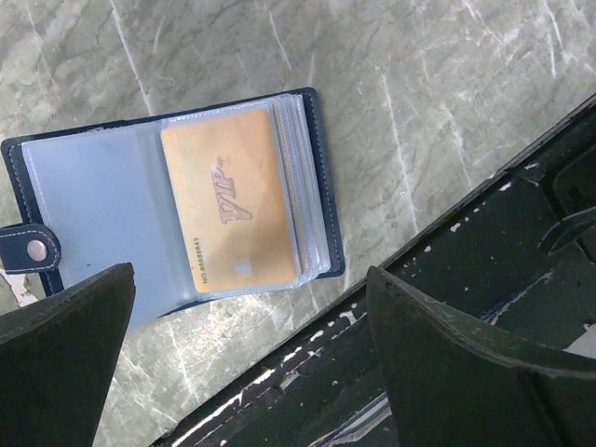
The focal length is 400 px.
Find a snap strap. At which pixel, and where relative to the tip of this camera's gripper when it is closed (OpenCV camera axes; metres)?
(31, 248), offset (-0.097, -0.008, 0.016)

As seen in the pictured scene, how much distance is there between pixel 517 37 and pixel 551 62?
0.026 m

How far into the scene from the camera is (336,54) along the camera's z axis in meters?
0.218

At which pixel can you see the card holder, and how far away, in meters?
[104,186], 0.182 meters

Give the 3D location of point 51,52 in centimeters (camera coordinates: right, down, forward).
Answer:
(-12.4, -8.6, 19.2)

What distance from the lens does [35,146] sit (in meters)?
0.168

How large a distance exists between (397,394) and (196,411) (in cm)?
16.4

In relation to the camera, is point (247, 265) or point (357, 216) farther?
point (357, 216)

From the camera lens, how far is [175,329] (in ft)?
0.744

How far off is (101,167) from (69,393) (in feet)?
0.377

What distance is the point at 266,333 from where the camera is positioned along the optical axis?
237mm

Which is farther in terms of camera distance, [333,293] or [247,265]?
[333,293]

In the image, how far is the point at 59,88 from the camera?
0.640 feet

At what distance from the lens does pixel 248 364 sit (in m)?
0.239

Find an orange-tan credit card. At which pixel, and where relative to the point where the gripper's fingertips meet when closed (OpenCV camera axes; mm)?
[239,199], offset (-11, -30, 49)

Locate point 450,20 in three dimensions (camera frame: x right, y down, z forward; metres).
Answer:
(0.083, -0.111, 0.226)

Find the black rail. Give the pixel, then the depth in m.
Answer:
[523, 234], 0.254 m

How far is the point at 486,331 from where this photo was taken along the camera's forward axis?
0.294 ft

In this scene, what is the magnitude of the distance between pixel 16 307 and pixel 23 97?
4.46 inches

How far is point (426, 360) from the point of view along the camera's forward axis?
9.6 centimetres
